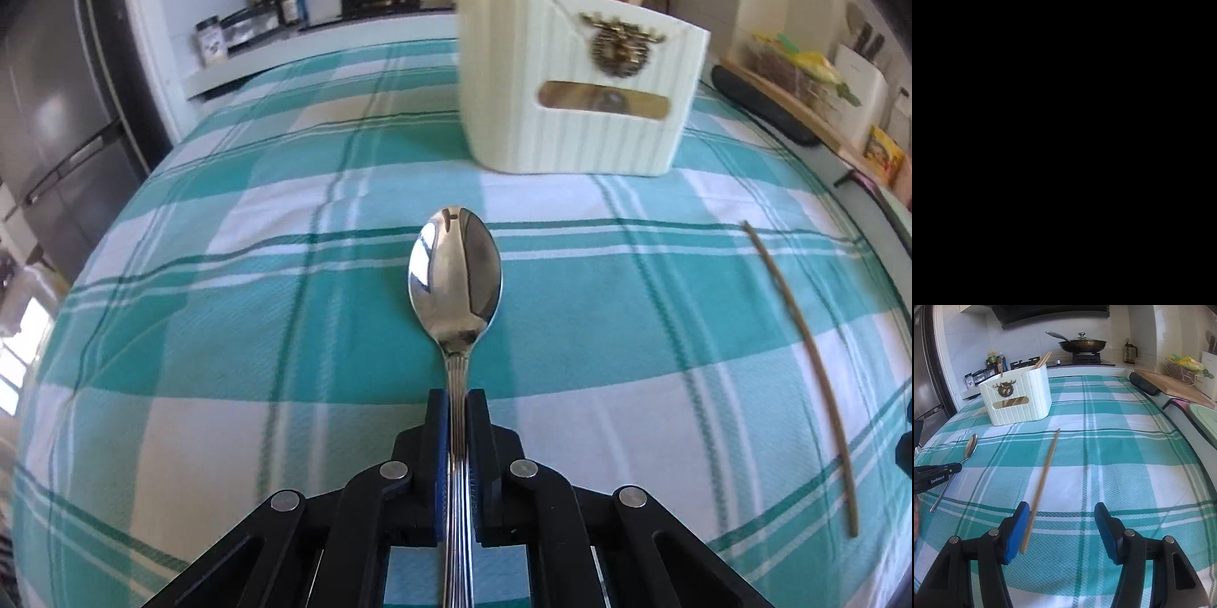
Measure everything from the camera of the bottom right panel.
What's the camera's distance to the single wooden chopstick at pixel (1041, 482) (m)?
0.196 m
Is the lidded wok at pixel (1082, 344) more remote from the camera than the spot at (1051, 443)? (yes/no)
yes
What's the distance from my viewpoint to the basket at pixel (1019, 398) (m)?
0.292 m
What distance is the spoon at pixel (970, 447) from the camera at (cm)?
26.2 cm
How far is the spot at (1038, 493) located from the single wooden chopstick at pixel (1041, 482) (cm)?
1.9 cm
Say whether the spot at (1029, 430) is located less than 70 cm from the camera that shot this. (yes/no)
yes
